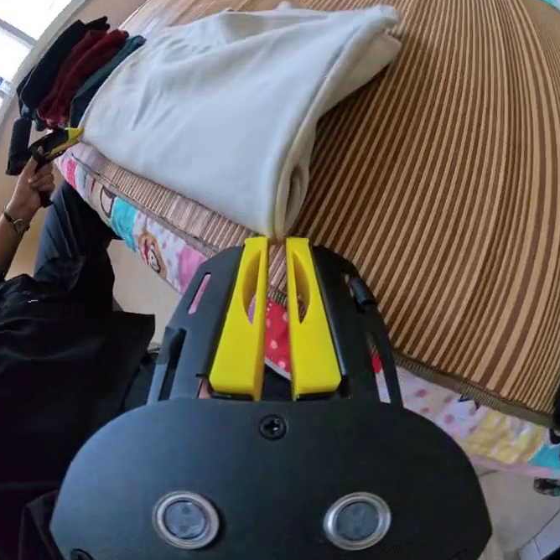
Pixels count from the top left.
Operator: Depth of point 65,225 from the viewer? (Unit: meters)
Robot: 0.391 metres
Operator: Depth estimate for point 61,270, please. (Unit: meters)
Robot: 0.366 metres
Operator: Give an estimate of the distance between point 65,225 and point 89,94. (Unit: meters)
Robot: 0.336 metres
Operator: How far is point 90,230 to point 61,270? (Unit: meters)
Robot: 0.114 metres
